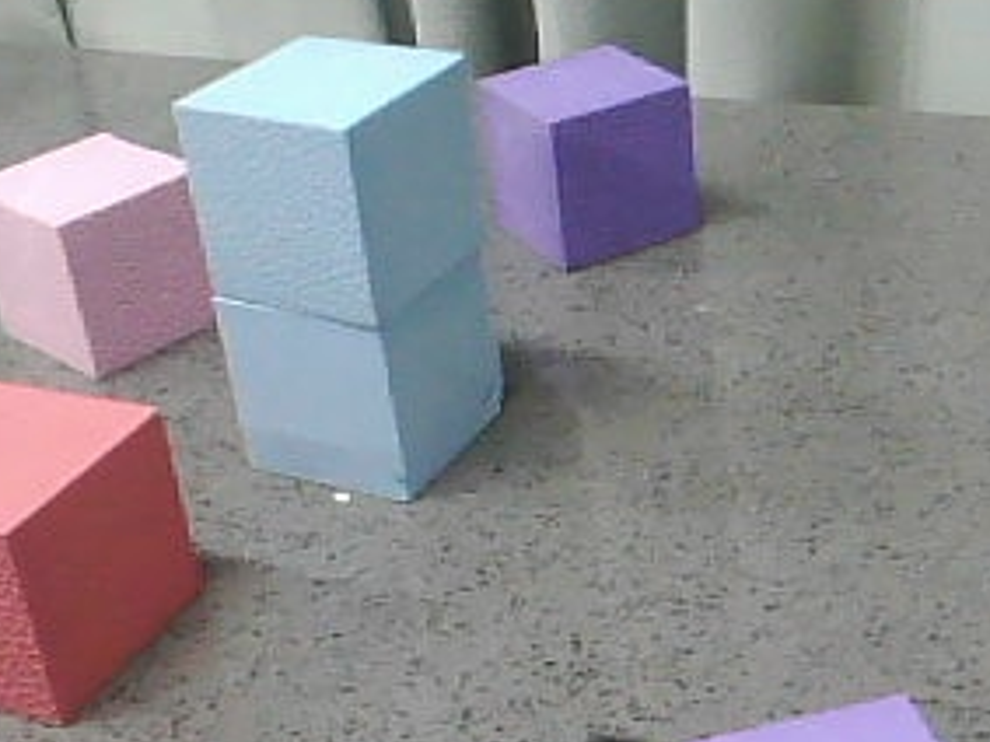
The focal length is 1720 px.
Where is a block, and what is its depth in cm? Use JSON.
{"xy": [12, 540], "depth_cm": 41.6}
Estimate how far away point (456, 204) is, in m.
0.511
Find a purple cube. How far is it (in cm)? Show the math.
Position in the image: (596, 173)
Edge pixels: (577, 53), (607, 258)
Size in the image = sqrt((607 - 577)**2 + (258 - 53)**2) = 207 px
Physical size ~ 8.0 cm
Depth = focal length * physical size / size in the image = 1720 * 8.0 / 207 = 66.5 cm
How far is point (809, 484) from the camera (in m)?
0.506
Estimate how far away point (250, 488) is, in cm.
53.3
